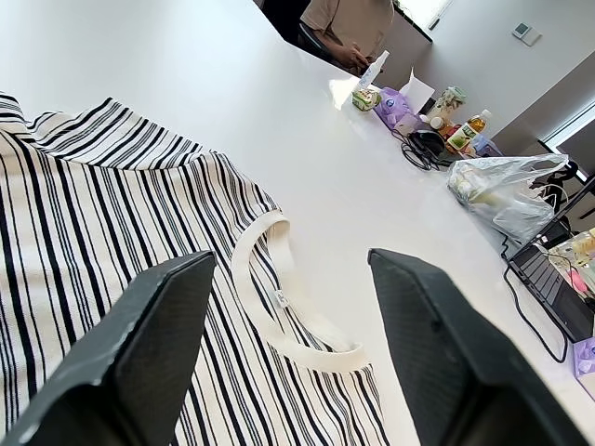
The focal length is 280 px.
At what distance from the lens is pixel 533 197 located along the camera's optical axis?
662 mm

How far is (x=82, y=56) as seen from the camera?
0.301m

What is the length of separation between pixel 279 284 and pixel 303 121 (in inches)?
13.86

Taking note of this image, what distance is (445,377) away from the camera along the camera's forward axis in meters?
0.059

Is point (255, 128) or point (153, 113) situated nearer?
point (153, 113)

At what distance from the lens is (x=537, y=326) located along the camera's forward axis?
1.671 ft

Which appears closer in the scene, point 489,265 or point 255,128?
point 255,128

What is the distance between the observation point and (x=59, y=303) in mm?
161

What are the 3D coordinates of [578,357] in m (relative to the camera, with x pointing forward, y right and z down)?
(0.500, 0.511, 0.212)

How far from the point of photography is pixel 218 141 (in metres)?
0.336

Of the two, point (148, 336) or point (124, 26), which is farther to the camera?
point (124, 26)

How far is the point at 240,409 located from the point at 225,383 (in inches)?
0.71

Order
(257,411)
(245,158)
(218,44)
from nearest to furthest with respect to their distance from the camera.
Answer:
(257,411) → (245,158) → (218,44)

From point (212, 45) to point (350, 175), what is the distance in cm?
32.5

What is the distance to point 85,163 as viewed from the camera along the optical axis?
0.709 feet

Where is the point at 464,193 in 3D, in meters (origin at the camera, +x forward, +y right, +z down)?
(0.716, 0.426, -0.117)

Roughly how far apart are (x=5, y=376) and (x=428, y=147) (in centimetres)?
90.3

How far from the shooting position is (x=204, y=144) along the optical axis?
1.045 ft

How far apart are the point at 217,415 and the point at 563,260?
1111 millimetres

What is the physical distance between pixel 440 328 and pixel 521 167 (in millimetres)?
774

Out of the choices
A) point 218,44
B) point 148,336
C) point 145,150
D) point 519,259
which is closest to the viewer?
point 148,336

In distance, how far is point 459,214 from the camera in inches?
25.56

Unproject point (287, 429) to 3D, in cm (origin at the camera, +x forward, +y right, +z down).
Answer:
(18.4, -0.5, 12.4)
